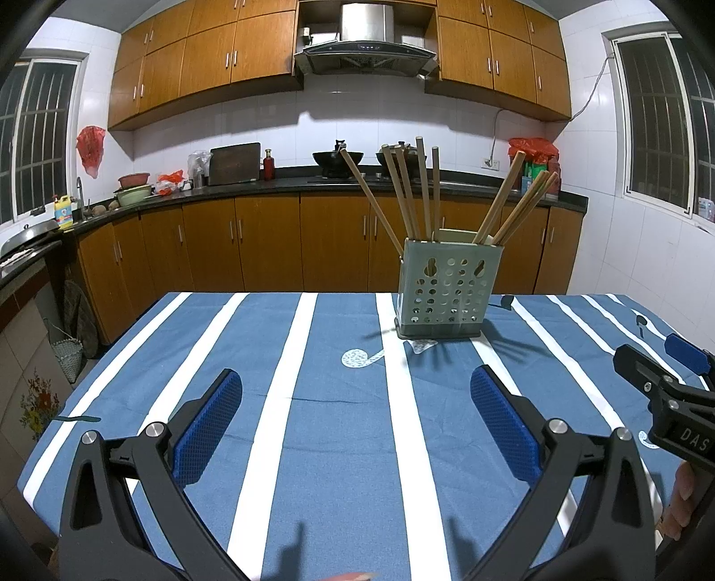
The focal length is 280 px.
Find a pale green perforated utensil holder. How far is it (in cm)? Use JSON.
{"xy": [447, 279], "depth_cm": 35.0}
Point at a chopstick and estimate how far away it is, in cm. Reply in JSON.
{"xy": [497, 204], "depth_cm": 28.8}
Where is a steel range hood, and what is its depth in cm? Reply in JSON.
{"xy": [363, 57], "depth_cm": 127.5}
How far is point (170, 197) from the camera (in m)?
1.481
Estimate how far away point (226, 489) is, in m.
0.170
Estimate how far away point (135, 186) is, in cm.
157.2
